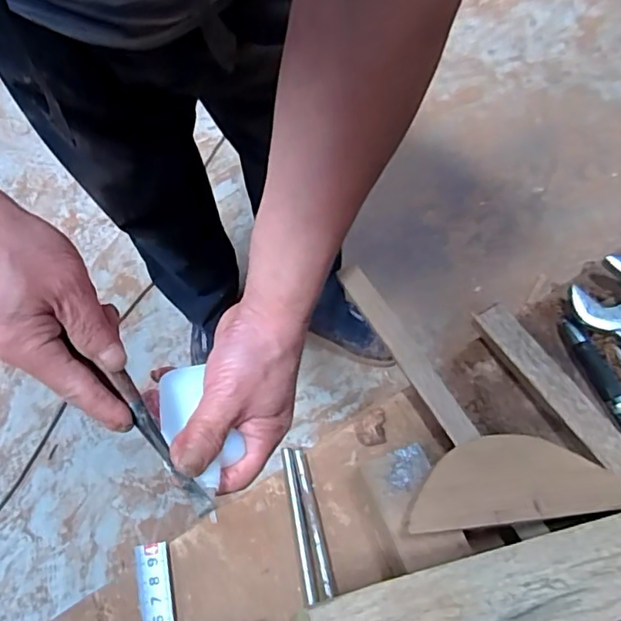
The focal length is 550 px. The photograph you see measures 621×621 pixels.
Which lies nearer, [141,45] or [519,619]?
[519,619]

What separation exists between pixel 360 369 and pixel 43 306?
33.57 inches

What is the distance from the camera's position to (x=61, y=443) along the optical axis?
3.246ft

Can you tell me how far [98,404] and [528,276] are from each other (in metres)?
1.054

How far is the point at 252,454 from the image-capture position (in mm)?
340

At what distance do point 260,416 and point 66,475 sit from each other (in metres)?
0.799

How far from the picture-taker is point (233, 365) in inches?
12.81

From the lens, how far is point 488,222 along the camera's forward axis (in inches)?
48.86

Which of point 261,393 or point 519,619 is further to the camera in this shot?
point 261,393

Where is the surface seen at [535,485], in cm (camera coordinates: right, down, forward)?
(11.6, 9.4, 30.1)

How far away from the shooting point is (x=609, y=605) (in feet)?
0.815

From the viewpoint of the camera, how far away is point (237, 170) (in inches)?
50.19

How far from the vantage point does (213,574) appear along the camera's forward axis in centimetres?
29.8

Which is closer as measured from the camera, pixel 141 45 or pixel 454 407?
pixel 454 407

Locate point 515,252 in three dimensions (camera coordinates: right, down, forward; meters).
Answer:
(0.416, -0.115, 1.215)

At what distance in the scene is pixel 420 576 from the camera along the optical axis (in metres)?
0.236

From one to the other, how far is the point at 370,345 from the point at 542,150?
0.650 m

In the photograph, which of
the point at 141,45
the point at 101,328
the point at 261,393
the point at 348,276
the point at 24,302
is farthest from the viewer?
the point at 141,45

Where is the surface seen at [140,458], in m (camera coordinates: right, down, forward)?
(-0.321, 0.279, 0.978)

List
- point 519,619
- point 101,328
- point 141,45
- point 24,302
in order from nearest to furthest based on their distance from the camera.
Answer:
1. point 519,619
2. point 24,302
3. point 101,328
4. point 141,45

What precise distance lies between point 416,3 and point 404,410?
0.221 meters

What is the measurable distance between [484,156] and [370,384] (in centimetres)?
61.3

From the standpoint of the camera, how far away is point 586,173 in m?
1.305
